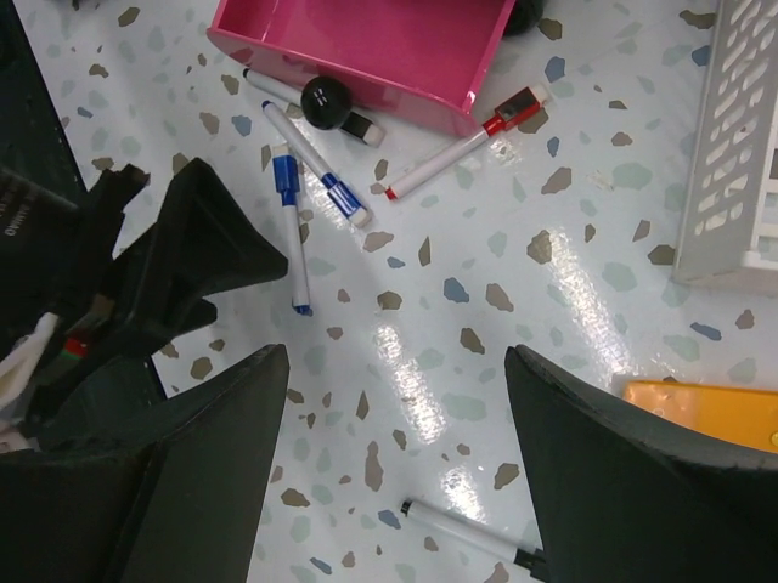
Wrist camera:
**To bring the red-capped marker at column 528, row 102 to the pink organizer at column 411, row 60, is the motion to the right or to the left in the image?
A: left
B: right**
A

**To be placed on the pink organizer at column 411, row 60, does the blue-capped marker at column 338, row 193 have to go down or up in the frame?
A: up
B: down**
A

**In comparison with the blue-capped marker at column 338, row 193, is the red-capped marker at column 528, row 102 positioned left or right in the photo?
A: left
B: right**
B

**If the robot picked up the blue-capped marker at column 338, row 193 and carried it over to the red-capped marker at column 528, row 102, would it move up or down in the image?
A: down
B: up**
B

